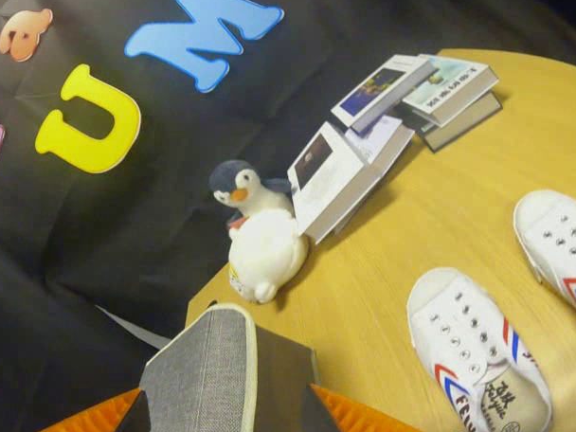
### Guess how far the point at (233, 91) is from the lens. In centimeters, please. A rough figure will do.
about 75 centimeters

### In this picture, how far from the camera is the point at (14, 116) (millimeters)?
about 653 millimeters

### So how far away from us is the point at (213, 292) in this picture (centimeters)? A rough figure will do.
about 86 centimeters

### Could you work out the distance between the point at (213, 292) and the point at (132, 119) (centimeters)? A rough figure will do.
about 62 centimeters

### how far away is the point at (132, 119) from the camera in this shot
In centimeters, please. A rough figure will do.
about 75 centimeters

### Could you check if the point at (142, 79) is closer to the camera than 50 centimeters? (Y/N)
N

